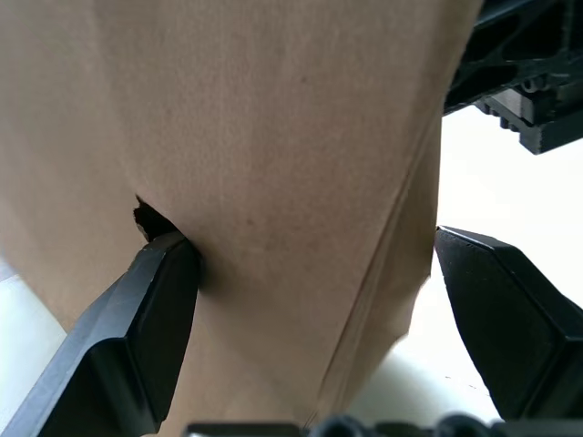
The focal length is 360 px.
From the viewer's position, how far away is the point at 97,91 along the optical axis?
0.262ft

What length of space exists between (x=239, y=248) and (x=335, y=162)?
1.22 inches

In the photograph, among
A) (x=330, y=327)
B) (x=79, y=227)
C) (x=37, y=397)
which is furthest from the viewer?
(x=79, y=227)

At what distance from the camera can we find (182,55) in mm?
65

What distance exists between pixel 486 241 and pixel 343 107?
4.9 cm

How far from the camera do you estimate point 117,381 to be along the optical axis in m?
0.06

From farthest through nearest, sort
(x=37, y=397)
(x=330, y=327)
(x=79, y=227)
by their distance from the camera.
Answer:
(x=79, y=227) > (x=330, y=327) > (x=37, y=397)

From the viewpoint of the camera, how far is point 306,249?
72 millimetres

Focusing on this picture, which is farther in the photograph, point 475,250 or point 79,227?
point 79,227

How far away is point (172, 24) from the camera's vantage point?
6.3cm

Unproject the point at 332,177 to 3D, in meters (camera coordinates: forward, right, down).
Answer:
(0.062, 0.007, -0.007)

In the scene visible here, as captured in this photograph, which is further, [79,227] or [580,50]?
[79,227]

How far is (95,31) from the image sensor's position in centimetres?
7.2

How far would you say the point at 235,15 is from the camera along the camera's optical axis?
0.06m

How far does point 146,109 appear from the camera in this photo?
0.242 feet

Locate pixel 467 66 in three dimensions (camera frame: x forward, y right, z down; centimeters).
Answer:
(6.5, 3.2, -2.8)

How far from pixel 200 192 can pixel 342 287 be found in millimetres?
35

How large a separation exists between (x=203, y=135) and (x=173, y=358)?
4.6cm

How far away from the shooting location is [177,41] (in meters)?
0.06

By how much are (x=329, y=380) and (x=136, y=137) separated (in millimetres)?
73

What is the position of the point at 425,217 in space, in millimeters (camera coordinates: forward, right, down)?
(74, 28, -1)

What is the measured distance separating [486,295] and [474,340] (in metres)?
0.01
